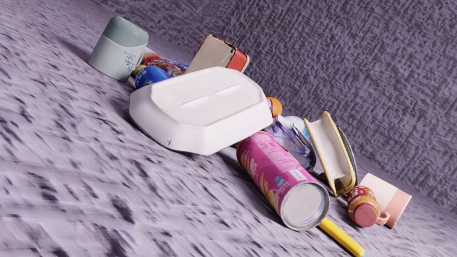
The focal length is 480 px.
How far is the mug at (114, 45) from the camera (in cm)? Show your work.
Edges: (133, 23), (106, 75)
Actual size parallel to the image plane ≈ 11.6 cm
Size in the image = √((133 - 106)² + (75 - 23)²) = 59 px
Depth = focal length × actual size / size in the image = 480 × 11.6 / 59 = 94.4 cm
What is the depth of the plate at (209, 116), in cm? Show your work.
Edges: (138, 126), (261, 88)
Actual size parallel to the image plane ≈ 20.2 cm
Size in the image = √((261 - 138)² + (126 - 88)²) = 129 px
Depth = focal length × actual size / size in the image = 480 × 20.2 / 129 = 75.2 cm
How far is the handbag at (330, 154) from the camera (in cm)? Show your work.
Edges: (321, 115), (350, 190)
Actual size parallel to the image plane ≈ 17.5 cm
Size in the image = √((350 - 321)² + (190 - 115)²) = 80 px
Depth = focal length × actual size / size in the image = 480 × 17.5 / 80 = 105.0 cm
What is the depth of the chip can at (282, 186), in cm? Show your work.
Edges: (252, 134), (319, 224)
Actual size parallel to the image plane ≈ 16.3 cm
Size in the image = √((319 - 252)² + (224 - 134)²) = 112 px
Depth = focal length × actual size / size in the image = 480 × 16.3 / 112 = 69.9 cm
